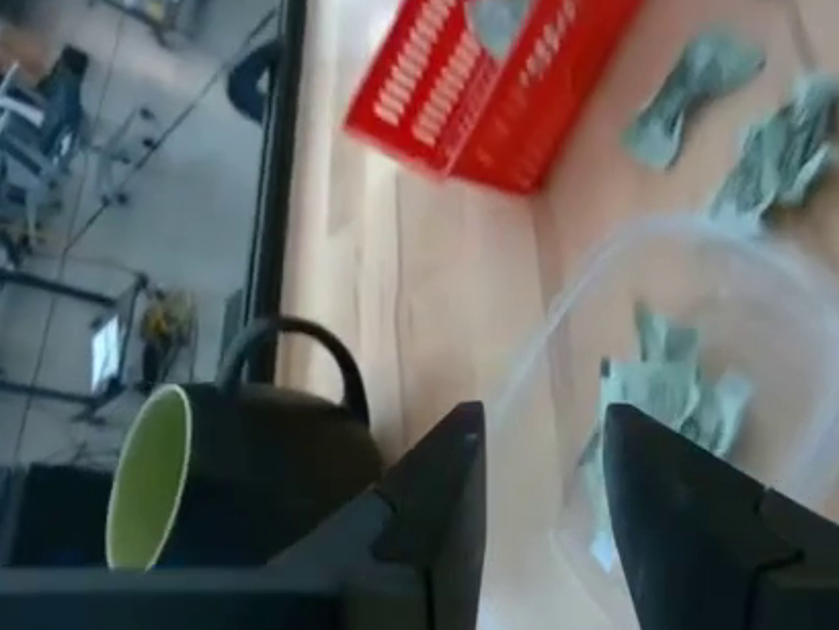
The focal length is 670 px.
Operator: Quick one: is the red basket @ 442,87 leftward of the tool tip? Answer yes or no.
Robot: Yes
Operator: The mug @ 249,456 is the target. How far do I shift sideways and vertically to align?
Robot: Approximately 10.7 cm to the left and 9.1 cm down.
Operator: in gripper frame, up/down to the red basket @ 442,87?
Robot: Moving 4.9 cm up aligns it.
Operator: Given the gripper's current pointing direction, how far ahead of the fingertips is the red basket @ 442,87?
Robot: Close to 29.1 cm.
